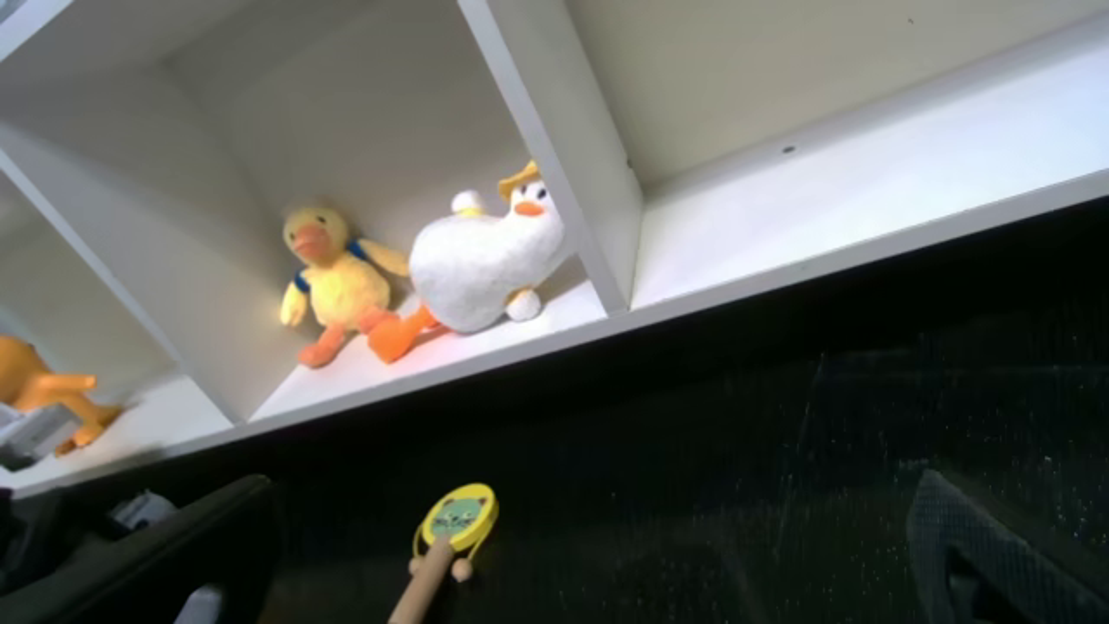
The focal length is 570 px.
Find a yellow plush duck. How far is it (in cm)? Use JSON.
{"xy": [343, 286], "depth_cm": 45.6}
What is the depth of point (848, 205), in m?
0.304
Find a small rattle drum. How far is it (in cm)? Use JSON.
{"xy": [453, 531], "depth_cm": 34.1}
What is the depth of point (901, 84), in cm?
40.1
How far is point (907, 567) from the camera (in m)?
0.224
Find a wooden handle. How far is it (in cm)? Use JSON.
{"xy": [418, 597], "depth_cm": 30.7}
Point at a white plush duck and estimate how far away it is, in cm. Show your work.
Location: (487, 257)
Edges: (438, 220), (485, 326)
Size in the image = sqrt((485 - 438)**2 + (326 - 220)**2) = 116 px
Real size ~ 7.4 cm
Distance from the camera = focal length * real size / size in the image = 570 * 7.4 / 116 = 36.4 cm
